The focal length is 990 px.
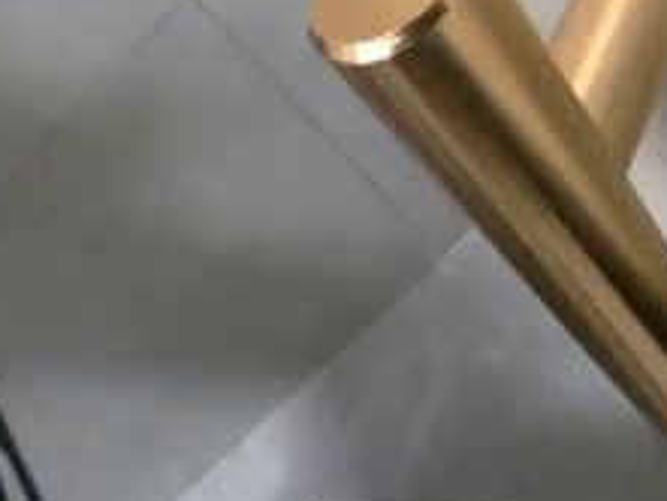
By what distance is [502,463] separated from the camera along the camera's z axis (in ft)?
2.746

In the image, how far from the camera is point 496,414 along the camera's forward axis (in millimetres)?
861

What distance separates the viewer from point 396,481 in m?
0.887

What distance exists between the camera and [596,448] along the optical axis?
2.620 feet

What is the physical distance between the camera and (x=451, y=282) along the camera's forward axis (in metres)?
0.937

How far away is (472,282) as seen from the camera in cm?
93.6

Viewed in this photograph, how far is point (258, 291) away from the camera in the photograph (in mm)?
874

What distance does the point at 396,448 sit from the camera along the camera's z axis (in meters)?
0.903

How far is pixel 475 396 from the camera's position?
2.888 ft

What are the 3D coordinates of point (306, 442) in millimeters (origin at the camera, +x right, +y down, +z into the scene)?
(-28, 187, 964)
